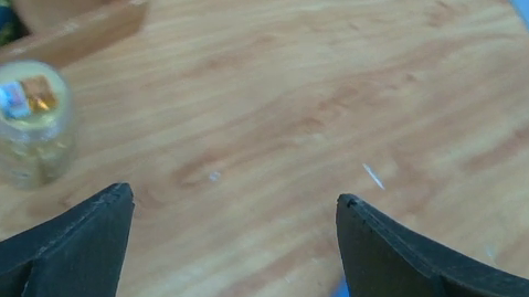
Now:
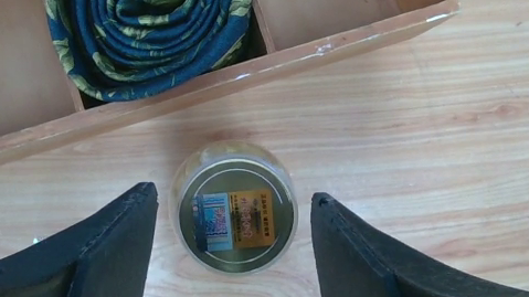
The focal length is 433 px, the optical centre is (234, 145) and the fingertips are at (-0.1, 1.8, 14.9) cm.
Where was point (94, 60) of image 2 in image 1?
out of view
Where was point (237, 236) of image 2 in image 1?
[34, 107]
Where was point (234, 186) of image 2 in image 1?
[21, 76]
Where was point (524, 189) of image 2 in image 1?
[242, 106]
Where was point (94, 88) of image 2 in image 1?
out of view
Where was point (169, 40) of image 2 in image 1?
out of view
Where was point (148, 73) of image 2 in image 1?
out of view
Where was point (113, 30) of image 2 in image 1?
out of view
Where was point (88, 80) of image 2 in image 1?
out of view
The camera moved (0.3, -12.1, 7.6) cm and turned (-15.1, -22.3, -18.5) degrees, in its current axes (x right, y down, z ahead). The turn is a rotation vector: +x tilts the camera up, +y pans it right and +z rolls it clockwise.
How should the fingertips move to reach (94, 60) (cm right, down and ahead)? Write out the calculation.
Match in image 1: out of view, so can't triangulate
Depth ≈ 18.2 cm
Right of the camera = (x − centre x) × depth / focal length = (94 − 234) × 18.2 / 433 = -5.9 cm
Down from the camera = (y − centre y) × depth / focal length = (60 − 145) × 18.2 / 433 = -3.6 cm
Offset = (right, down, depth) − fingertips = (-5.9, -3.6, 18.2) − (-0.1, 1.8, 14.9) = (-5.8, -5.4, 3.3) cm
Between the fingers? no
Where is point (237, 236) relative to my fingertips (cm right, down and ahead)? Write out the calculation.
Match in image 1: (34, 107)
Lens distortion: small
Without the rotation = (34, 107) rotated by (15.1, 22.3, 18.5) degrees = (246, -39)
Disparity in y = -39 − 236 = -275 px
Pixels from centre = -39 − 145 = -184 px
Depth = (focal length × move down − pixels from centre × move ahead) / disparity = (433 × (-12.1) − (-184) × 7.6) / (-275) = (-5239.3 − (-1398.4)) / (-275) = -3840.9 / (-275) = 14.0 cm
Right of the camera = (x − centre x) × depth / focal length = (237 − 234) × 14.0 / 433 = 0.1 cm
Down from the camera = (y − centre y) × depth / focal length = (236 − 145) × 14.0 / 433 = 2.9 cm
Offset = (right, down, depth) − fingertips = (0.1, 2.9, 14.0) − (-0.1, 1.8, 14.9) = (0.2, 1.1, -0.9) cm
Between the fingers? yes
